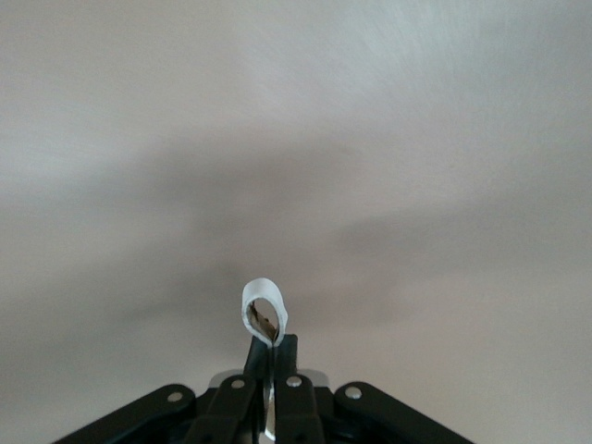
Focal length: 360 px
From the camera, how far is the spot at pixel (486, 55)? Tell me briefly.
Maybe 18.6 centimetres.
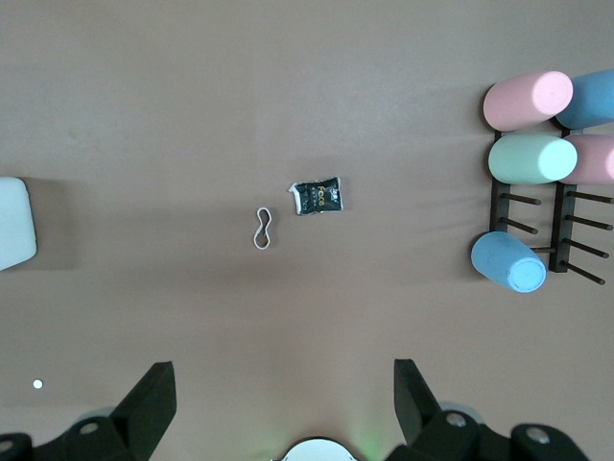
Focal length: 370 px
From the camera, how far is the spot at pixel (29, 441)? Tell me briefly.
Maybe 10.3 centimetres.
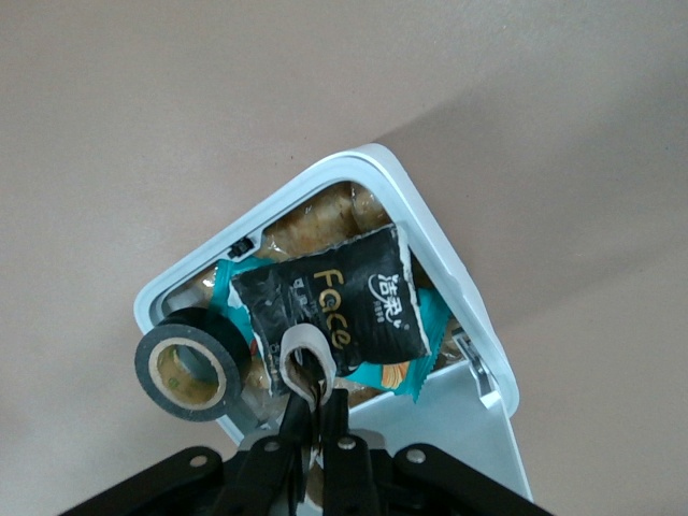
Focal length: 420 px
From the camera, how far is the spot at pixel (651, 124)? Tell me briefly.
Maybe 24.7 centimetres.
